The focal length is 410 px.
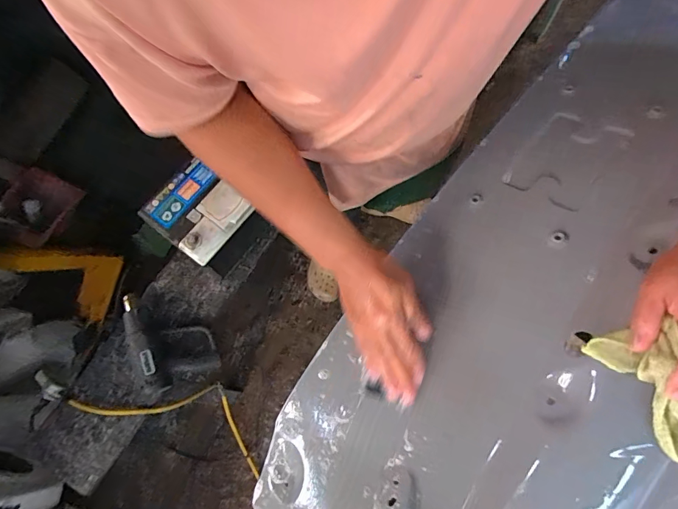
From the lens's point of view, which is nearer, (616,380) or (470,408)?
(616,380)

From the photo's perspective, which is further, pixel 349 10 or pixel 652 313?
pixel 652 313

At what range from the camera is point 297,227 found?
461 mm

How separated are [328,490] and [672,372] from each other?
376 mm

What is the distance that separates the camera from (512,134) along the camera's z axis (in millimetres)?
601

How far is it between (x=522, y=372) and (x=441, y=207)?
0.242m

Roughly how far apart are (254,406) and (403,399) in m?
0.969

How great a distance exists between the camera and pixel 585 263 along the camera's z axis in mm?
472

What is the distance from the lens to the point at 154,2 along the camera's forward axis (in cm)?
22.1

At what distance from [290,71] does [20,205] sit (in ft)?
5.158

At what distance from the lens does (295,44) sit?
26.7 cm

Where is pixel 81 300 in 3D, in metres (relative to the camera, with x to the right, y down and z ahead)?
(-0.784, 0.140, 1.255)

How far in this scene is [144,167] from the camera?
5.230ft

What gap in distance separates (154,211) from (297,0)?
688 millimetres

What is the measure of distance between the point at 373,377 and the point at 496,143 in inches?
14.80

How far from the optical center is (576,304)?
0.457 metres

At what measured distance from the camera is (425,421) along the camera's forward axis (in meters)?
0.470

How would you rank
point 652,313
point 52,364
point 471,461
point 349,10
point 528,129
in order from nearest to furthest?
1. point 349,10
2. point 652,313
3. point 471,461
4. point 528,129
5. point 52,364

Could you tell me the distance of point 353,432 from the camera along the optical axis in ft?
1.663

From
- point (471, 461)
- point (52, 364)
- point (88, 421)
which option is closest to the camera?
point (471, 461)

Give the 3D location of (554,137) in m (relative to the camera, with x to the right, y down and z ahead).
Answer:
(0.301, -0.164, 0.576)

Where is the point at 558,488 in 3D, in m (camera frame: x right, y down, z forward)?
(0.207, 0.221, 0.390)

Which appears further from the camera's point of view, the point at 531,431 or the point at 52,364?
the point at 52,364
